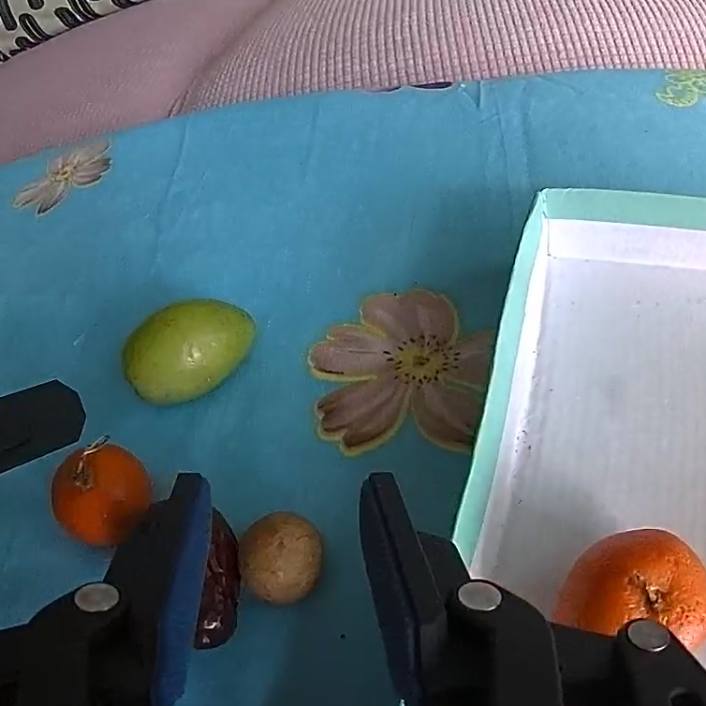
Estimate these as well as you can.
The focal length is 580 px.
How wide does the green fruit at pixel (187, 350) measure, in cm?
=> Approximately 5.0 cm.
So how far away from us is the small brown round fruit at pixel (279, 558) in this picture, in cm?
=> 14.8 cm.
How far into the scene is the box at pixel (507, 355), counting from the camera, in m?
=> 0.152 m or so.
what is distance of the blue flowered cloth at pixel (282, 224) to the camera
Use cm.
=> The camera is 27.1 cm from the blue flowered cloth at pixel (282, 224).
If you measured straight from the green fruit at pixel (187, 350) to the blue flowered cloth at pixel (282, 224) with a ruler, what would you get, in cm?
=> My estimate is 9.5 cm.
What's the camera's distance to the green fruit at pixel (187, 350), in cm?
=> 20.6 cm, roughly.
